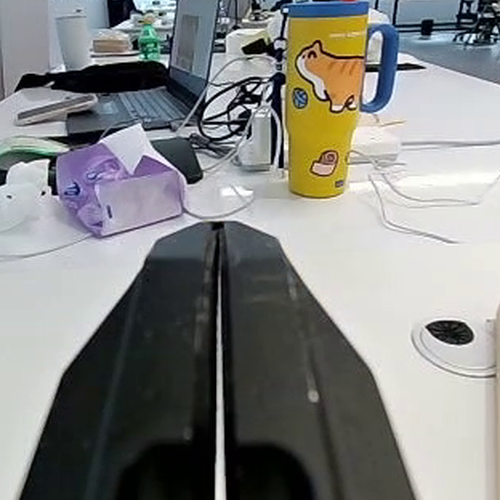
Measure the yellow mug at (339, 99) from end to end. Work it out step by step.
True size: about 20.5 cm
Edge pixels: (336, 193), (344, 1)
Apparent size = sqrt((344 - 336)^2 + (193 - 1)^2) = 192 px
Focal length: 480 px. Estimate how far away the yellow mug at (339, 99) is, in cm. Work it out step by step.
Depth = focal length * true size / apparent size = 480 * 20.5 / 192 = 51.2 cm
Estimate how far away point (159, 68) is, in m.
1.231
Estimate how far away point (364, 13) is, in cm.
49.3
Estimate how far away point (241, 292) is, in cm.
7.1
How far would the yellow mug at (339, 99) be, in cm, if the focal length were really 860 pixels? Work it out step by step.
Depth = focal length * true size / apparent size = 860 * 20.5 / 192 = 91.8 cm
